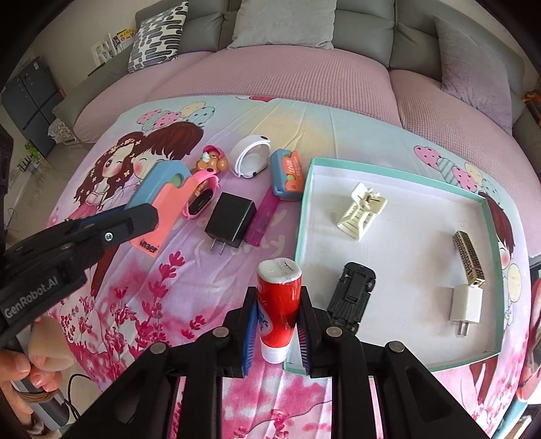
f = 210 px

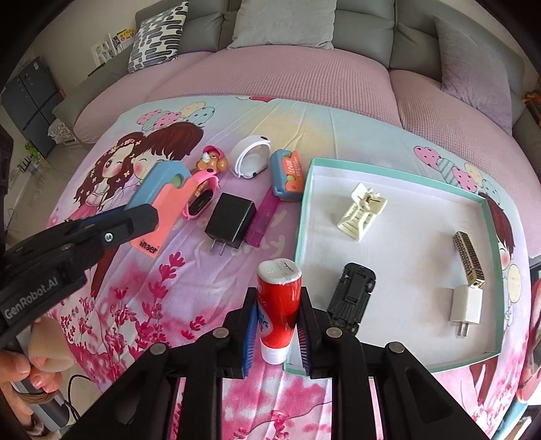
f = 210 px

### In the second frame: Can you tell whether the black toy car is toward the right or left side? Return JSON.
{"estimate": "right"}

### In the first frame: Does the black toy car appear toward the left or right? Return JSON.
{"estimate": "right"}

